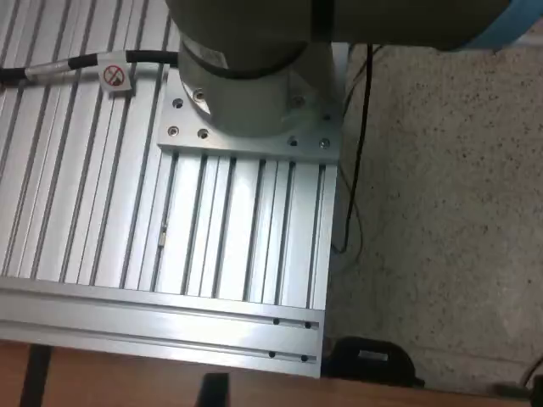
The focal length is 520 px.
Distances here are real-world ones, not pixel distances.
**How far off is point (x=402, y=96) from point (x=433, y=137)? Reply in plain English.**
Just about 0.14 m.

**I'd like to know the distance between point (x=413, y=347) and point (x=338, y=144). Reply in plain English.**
I get 0.85 m.

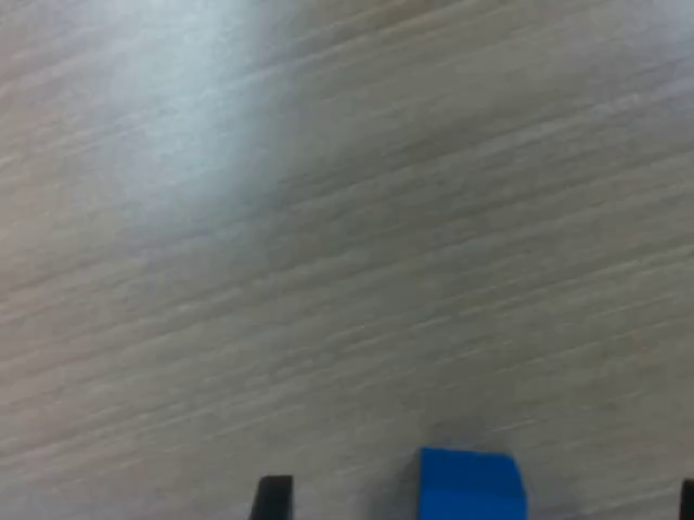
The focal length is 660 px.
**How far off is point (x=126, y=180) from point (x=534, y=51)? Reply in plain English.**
Just about 0.12 m.

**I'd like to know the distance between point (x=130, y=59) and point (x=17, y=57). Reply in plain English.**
I get 0.03 m.

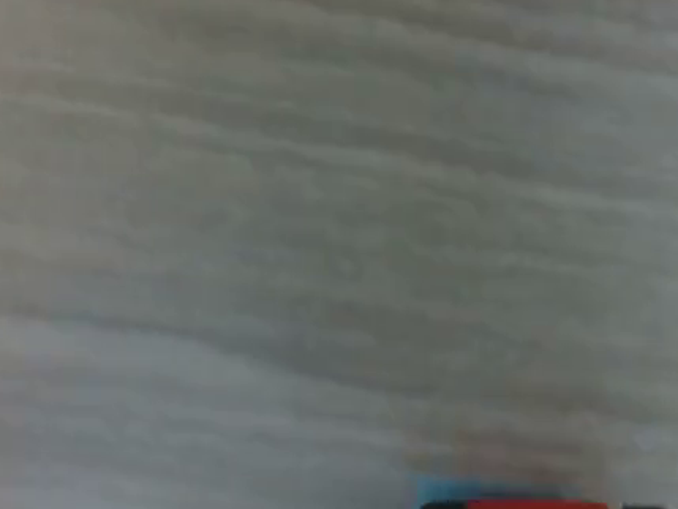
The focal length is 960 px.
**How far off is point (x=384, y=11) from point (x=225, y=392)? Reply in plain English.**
Just about 0.07 m.

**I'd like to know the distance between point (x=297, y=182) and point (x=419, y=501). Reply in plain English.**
I get 0.06 m.

